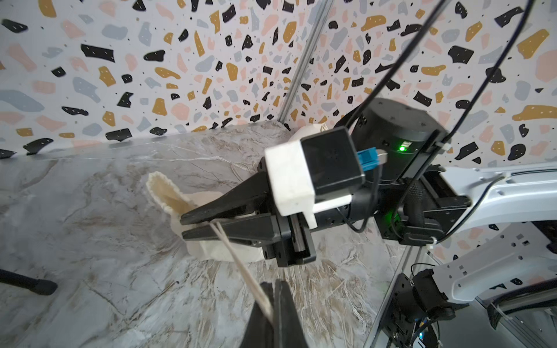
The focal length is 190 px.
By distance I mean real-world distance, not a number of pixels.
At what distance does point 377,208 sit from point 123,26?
1.842ft

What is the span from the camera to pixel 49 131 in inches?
16.43

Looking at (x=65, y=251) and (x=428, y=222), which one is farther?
(x=65, y=251)

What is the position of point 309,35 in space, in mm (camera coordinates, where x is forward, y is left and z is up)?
(753, -134, 528)

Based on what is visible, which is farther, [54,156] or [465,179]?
[54,156]

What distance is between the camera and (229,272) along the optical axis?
412 mm

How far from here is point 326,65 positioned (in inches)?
30.55

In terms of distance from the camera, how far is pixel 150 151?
53.3cm

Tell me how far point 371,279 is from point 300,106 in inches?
27.37

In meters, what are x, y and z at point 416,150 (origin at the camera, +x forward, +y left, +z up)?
(0.158, -0.114, 0.023)

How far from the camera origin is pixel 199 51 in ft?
1.730

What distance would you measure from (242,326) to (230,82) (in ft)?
2.097

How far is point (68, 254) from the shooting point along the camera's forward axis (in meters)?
0.332

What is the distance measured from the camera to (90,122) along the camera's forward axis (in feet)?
1.510

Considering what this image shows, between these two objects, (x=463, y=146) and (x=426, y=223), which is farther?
(x=463, y=146)

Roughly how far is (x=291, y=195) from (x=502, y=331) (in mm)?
963

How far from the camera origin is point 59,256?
1.070ft
